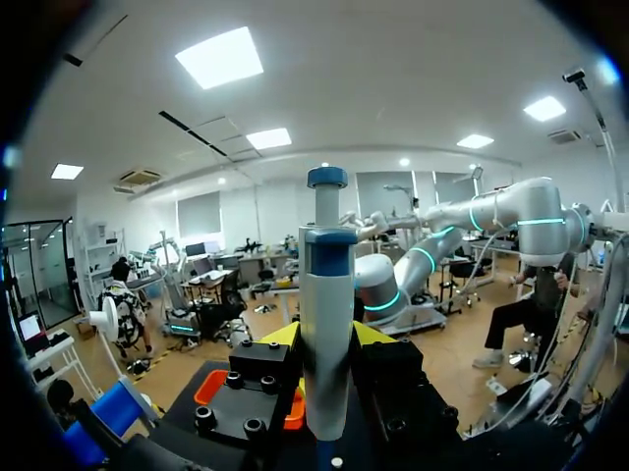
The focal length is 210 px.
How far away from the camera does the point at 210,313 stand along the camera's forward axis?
2126mm

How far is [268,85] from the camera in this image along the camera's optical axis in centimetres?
150.5

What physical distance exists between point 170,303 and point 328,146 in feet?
13.977

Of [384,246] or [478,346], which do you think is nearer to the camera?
[478,346]

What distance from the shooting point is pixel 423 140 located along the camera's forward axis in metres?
3.165

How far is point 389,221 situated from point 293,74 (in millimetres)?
1691

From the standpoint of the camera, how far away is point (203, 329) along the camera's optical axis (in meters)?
2.212

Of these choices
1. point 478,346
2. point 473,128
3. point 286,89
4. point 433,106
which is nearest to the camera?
point 478,346

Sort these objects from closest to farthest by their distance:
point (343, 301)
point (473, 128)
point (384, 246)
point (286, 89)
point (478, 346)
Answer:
point (343, 301), point (478, 346), point (286, 89), point (473, 128), point (384, 246)

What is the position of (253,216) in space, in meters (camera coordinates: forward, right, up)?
(5.106, -1.820, 0.761)

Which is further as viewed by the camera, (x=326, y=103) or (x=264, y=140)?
(x=264, y=140)

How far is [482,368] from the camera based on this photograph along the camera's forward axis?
1.122 meters

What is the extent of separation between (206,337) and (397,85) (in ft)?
12.126

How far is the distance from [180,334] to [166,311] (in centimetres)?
85.5

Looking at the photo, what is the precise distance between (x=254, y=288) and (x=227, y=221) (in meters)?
2.813

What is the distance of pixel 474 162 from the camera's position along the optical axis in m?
3.874

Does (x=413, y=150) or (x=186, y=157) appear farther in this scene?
(x=413, y=150)

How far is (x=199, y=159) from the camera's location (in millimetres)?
2879

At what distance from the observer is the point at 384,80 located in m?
1.530

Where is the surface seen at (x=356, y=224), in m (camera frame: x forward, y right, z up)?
(2.643, 0.411, 0.279)

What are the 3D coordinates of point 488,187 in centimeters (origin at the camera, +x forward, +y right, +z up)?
(436.7, 465.2, 164.4)

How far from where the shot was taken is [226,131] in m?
2.251

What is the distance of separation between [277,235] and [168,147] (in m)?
3.396
